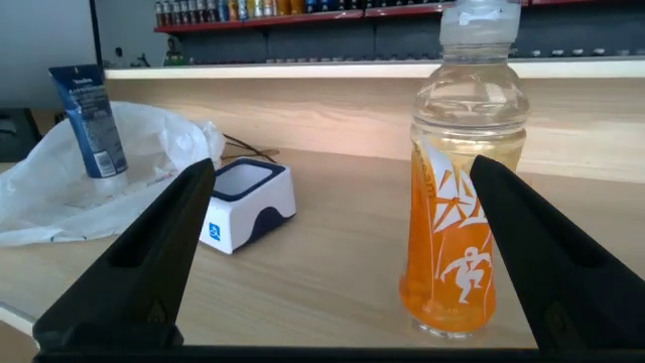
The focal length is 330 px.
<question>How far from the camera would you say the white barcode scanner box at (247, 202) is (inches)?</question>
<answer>Depth: 14.1 in.</answer>
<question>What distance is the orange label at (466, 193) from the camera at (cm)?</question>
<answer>The depth is 19.5 cm.</answer>
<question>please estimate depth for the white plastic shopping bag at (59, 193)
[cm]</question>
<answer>Looks like 51.5 cm.</answer>
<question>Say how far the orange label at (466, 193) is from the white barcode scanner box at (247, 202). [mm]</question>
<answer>Somewhere around 232 mm.</answer>
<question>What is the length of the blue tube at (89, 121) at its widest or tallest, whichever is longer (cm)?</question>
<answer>I make the blue tube at (89, 121) about 17.3 cm.</answer>
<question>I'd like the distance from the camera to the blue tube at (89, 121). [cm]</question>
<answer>The blue tube at (89, 121) sits about 50.0 cm away.</answer>
